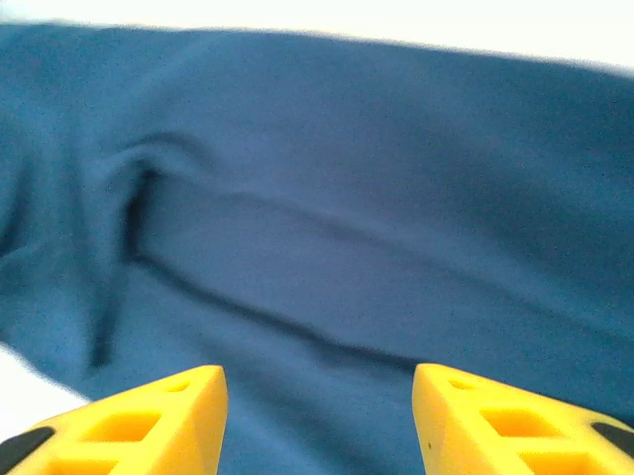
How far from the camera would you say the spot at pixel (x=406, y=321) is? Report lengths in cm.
16.3

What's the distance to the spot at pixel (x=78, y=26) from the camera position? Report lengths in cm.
24.3

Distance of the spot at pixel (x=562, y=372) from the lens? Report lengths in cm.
14.0

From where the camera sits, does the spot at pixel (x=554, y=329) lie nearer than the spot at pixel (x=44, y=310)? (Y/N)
Y

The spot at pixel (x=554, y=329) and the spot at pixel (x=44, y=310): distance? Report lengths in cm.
30.6

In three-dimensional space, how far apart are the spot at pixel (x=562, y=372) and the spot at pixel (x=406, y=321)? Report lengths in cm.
5.8

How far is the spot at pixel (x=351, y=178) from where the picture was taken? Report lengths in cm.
17.1

